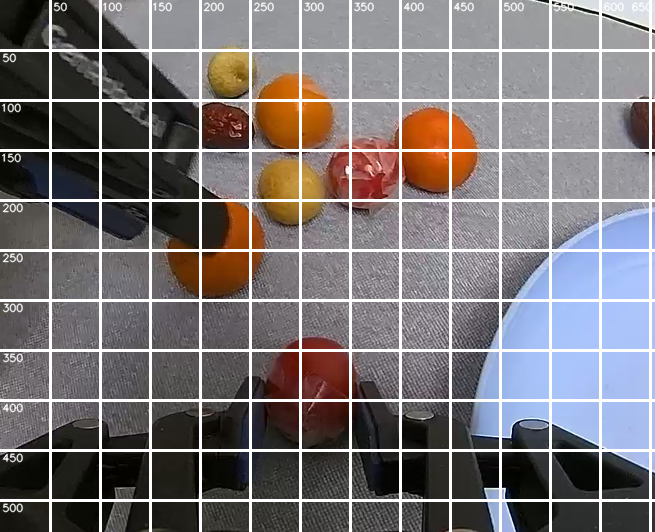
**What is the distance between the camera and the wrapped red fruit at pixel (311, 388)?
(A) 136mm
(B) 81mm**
A

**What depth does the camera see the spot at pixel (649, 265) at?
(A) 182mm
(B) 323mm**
A

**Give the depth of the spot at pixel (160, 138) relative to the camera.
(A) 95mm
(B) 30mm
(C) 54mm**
A

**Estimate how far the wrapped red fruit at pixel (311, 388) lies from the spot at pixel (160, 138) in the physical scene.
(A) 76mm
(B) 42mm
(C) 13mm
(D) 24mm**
A

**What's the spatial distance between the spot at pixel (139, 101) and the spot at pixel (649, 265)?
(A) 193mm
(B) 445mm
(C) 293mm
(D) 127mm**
A

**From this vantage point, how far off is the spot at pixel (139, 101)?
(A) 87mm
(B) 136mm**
A

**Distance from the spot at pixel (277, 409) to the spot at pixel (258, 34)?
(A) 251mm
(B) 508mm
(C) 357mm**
A

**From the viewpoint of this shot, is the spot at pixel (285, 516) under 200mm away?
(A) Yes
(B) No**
A

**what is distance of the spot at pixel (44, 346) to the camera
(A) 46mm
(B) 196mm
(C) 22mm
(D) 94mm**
B

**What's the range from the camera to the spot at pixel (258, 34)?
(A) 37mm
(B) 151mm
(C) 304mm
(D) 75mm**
C

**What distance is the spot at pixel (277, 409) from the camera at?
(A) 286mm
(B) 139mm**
B

